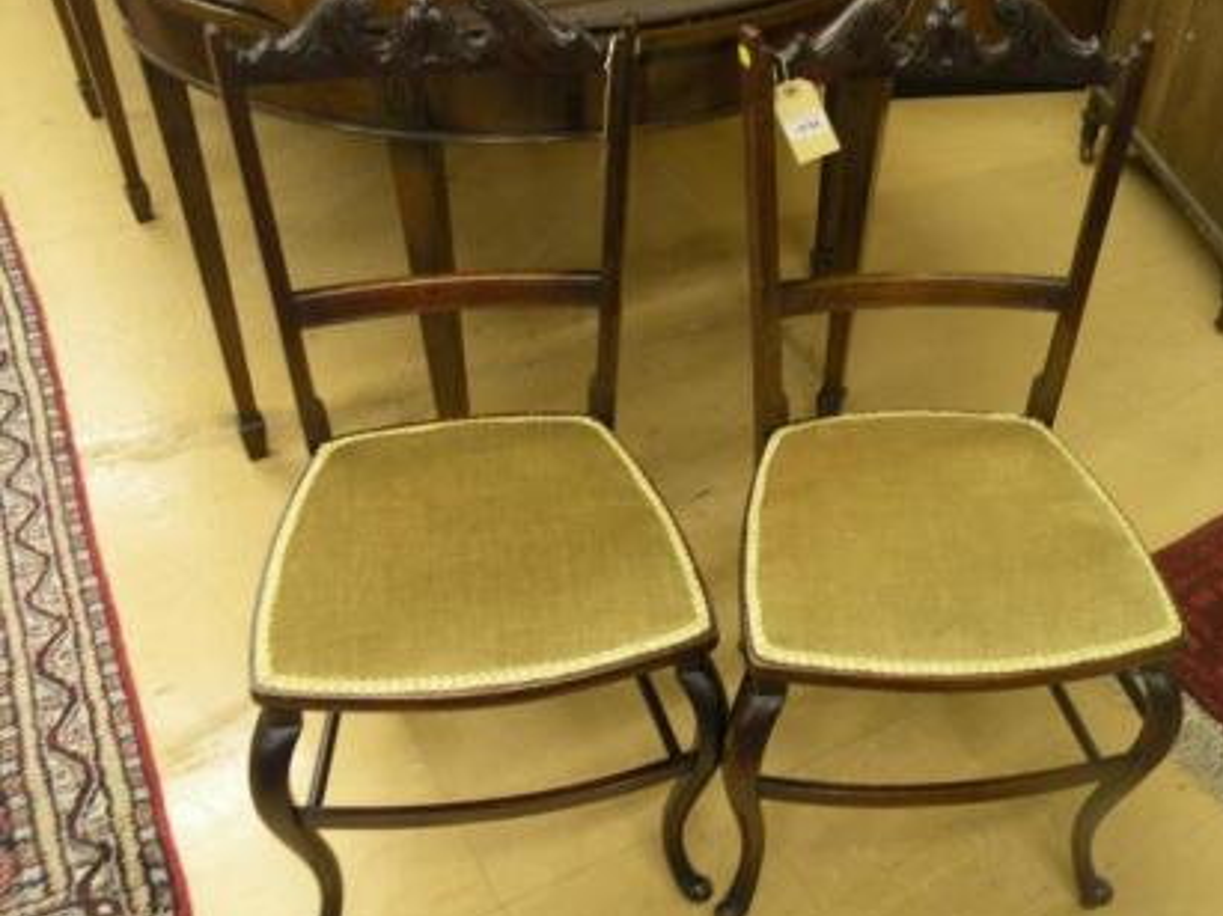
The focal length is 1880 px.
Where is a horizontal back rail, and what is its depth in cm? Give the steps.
Position in the image: (444, 295)
Edge pixels: (293, 304), (602, 284)
Size in pixels = √((602 − 293)² + (304 − 284)²) = 310 px
True size ≈ 32.8 cm
Depth = focal length × true size ÷ size in pixels = 1880 × 32.8 ÷ 310 = 198.9 cm
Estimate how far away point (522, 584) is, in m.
1.860
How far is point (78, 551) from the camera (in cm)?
243.8
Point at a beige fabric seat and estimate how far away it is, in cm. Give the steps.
Position in the image: (474, 566)
Edge pixels: (266, 590), (682, 542)
Size in pixels = √((682 − 266)² + (590 − 542)²) = 419 px
True size ≈ 41.7 cm
Depth = focal length × true size ÷ size in pixels = 1880 × 41.7 ÷ 419 = 187.1 cm
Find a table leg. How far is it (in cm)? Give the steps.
Position in the image: (206, 245)
Edge pixels: (162, 69), (260, 456)
Size in pixels = √((260 − 162)² + (456 − 69)²) = 399 px
True size ≈ 47.7 cm
Depth = focal length × true size ÷ size in pixels = 1880 × 47.7 ÷ 399 = 224.8 cm
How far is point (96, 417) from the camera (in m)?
2.646
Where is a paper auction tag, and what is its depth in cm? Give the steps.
Position in the image: (804, 120)
Edge pixels: (787, 81), (819, 159)
Size in pixels = √((819 − 787)² + (159 − 81)²) = 84 px
True size ≈ 8.4 cm
Depth = focal length × true size ÷ size in pixels = 1880 × 8.4 ÷ 84 = 188.0 cm
